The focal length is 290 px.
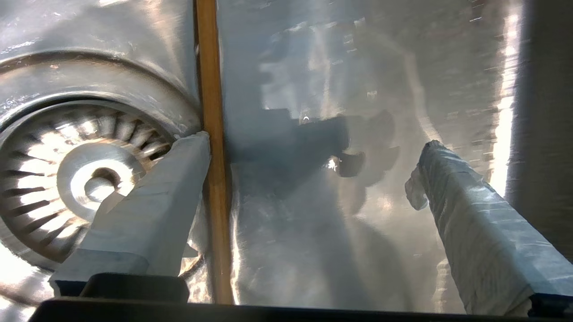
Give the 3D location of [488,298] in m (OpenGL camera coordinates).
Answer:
(0.056, -0.038, -0.080)

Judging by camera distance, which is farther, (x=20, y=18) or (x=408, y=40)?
(x=408, y=40)

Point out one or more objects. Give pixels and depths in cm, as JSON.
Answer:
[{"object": "chopsticks", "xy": [213, 89], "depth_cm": 13.9}, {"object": "strainer", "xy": [89, 179], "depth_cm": 13.6}]

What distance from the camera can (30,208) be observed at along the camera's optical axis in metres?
0.130

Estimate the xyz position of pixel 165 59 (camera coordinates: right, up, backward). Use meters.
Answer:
(-0.057, 0.048, -0.133)

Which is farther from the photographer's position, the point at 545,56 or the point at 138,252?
the point at 545,56

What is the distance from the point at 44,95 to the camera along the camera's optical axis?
0.123 m

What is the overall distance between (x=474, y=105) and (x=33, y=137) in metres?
0.233

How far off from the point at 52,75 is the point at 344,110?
5.44 inches

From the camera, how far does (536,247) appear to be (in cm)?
7.7

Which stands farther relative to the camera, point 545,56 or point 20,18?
point 545,56

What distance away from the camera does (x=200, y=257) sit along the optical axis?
15.4cm

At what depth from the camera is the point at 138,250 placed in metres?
0.071

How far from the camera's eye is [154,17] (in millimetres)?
128

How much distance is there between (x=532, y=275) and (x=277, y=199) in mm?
114

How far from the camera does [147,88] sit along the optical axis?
0.134m

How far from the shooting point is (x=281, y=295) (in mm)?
170

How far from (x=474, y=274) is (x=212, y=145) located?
11.7 centimetres
